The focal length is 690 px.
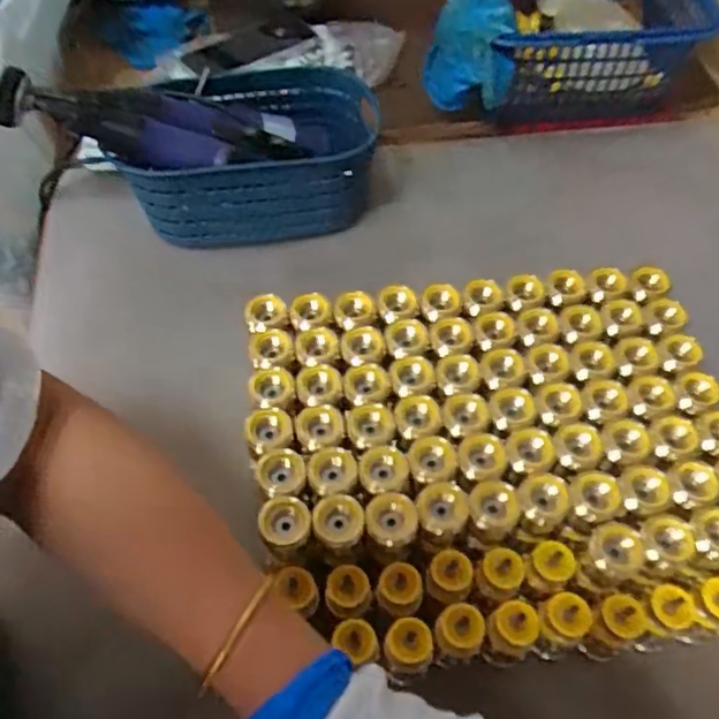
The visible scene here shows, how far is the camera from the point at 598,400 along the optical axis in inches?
18.35

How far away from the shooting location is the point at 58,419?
0.351 metres

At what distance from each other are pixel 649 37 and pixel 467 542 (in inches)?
19.09

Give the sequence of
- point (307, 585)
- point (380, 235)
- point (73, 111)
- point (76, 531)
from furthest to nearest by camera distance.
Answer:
1. point (380, 235)
2. point (73, 111)
3. point (307, 585)
4. point (76, 531)

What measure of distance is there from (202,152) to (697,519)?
1.481 feet

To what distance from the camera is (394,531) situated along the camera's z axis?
16.37 inches

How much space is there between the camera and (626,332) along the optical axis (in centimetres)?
49.6

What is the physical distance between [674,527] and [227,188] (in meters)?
0.418

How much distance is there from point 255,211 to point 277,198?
23 mm

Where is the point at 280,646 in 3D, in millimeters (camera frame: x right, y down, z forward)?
(-37, 133, 319)

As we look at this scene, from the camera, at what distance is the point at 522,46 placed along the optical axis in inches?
25.45

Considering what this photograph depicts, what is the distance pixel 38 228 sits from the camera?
2.267 ft

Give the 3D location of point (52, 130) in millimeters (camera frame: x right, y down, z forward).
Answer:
(-283, -211, 636)

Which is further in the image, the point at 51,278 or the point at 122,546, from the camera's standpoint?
the point at 51,278

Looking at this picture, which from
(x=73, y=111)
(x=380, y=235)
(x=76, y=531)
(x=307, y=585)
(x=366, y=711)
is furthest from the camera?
(x=380, y=235)

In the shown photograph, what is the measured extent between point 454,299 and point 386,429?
11.7 centimetres

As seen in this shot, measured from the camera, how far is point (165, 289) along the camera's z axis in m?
0.657

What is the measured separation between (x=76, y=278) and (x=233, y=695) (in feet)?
1.654

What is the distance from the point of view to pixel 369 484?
42.4cm

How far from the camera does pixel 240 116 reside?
24.49 inches

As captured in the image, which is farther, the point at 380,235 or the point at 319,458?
the point at 380,235

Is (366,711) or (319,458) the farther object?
(319,458)

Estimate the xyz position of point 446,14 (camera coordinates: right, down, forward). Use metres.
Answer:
(0.081, -0.321, 0.642)
